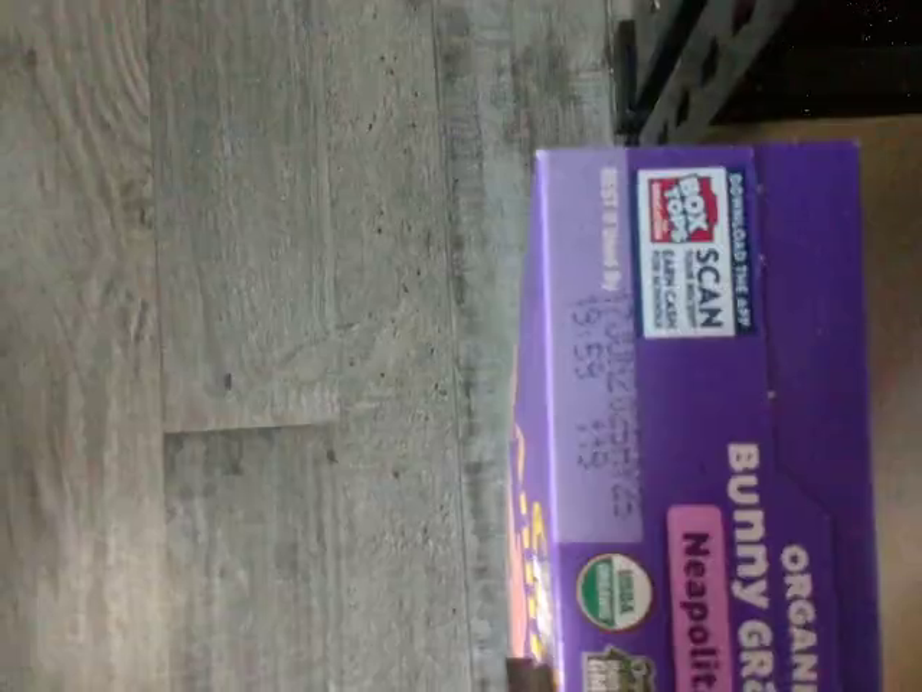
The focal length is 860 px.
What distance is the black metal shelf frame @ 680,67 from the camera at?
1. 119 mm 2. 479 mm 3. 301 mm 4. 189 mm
3
